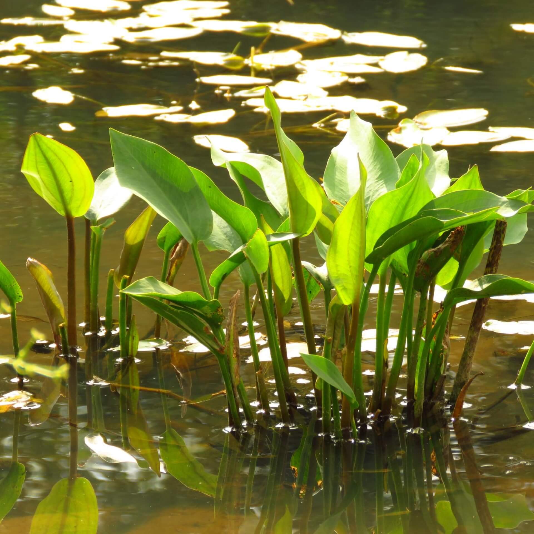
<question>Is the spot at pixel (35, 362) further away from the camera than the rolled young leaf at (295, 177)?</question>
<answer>Yep</answer>
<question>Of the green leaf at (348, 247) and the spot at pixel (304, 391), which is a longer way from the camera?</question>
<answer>The spot at pixel (304, 391)</answer>
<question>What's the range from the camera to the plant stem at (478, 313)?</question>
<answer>156.5 centimetres</answer>
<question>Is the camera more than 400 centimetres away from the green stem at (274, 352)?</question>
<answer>Nope</answer>
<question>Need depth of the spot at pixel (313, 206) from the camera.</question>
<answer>141.3 centimetres</answer>
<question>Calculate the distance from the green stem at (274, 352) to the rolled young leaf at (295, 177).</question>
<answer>25.1 centimetres</answer>
